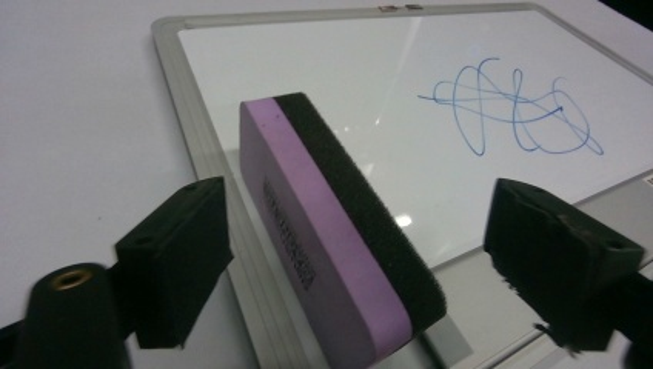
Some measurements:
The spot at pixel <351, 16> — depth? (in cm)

31.5

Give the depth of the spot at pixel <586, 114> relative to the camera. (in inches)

11.0

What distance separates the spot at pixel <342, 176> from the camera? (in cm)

12.1

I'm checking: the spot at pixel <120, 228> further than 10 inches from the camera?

no

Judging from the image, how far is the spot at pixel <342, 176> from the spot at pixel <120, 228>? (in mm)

108

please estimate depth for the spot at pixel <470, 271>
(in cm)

16.8

